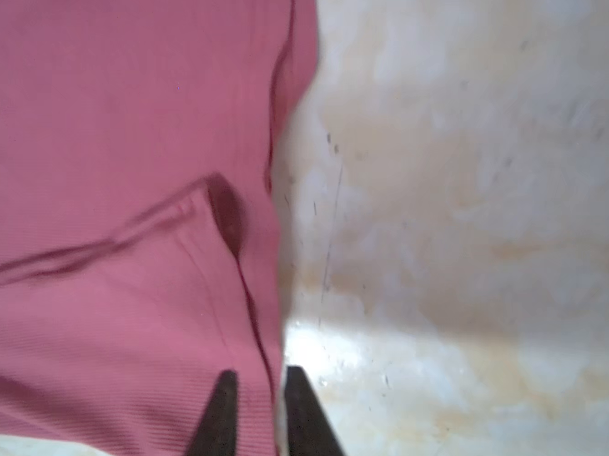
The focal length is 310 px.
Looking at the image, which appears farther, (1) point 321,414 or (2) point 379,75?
(2) point 379,75

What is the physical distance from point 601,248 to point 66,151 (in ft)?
0.76

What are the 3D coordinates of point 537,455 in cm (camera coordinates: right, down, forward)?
(9.3, 8.7, 14.2)

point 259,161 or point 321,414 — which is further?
point 259,161

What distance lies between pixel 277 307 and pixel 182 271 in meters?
0.05

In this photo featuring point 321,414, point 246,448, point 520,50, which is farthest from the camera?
point 246,448

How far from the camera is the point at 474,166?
13.0cm

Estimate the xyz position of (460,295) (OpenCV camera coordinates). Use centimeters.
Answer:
(6.2, 2.6, 13.6)

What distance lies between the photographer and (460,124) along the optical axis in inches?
5.05

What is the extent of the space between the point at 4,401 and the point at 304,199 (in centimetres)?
19.9

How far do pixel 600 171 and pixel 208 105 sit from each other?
0.15 m

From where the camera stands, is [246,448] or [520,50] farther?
[246,448]

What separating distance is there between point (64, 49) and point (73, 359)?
0.483ft

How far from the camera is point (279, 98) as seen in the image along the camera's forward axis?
129 mm

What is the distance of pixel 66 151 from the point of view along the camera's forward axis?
0.13 meters

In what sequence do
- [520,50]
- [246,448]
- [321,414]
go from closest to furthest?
[321,414] < [520,50] < [246,448]

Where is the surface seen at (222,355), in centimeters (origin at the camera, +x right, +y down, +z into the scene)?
(-3.9, 5.7, 14.2)

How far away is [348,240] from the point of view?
0.445 ft

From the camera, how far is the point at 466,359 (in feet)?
0.46

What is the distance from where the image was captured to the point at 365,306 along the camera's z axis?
0.455 ft

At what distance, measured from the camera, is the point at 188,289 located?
139 millimetres

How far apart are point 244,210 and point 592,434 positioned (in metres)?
0.16

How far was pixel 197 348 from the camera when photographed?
142 mm
